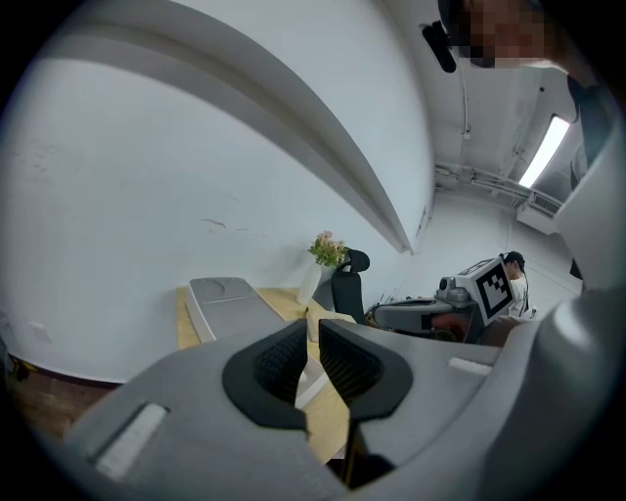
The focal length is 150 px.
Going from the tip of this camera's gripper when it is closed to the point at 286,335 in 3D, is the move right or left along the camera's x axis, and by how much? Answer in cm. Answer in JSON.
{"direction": "left", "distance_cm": 2.5}

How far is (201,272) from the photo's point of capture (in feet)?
1.536

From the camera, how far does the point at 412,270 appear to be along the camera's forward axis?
121.92 inches

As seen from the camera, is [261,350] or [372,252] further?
[372,252]

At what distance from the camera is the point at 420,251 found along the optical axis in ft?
10.059

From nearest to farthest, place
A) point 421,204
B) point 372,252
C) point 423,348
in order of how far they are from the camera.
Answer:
point 423,348
point 372,252
point 421,204

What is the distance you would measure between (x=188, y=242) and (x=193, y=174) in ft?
0.732

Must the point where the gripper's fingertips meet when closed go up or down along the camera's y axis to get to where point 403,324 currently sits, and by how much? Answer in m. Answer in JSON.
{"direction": "down", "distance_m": 0.047}

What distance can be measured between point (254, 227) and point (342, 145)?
556mm

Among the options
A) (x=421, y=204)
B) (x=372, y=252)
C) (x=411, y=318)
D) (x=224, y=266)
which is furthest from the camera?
(x=421, y=204)

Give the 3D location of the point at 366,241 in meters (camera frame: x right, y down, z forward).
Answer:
(0.475, -0.070, 1.308)

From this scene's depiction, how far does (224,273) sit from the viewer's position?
536mm

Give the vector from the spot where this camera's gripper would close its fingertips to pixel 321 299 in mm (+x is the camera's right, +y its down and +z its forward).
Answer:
(44, 344, 995)

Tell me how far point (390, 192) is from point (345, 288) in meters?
0.764

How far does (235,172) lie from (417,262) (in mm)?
3810

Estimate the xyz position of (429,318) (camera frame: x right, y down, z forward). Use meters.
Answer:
(0.144, 0.088, 0.147)

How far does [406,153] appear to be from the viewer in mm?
1002

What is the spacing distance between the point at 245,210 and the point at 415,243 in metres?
3.017

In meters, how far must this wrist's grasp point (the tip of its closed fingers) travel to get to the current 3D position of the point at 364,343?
0.051

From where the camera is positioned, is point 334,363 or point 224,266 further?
point 224,266

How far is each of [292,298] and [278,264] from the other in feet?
0.624

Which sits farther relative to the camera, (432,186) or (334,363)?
(432,186)

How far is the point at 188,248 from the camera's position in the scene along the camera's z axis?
16.35 inches

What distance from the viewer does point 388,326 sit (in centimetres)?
17.6

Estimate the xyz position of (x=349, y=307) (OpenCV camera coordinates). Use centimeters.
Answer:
(24.4, 41.2, 97.0)

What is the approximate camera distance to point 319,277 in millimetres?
700

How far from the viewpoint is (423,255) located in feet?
9.868
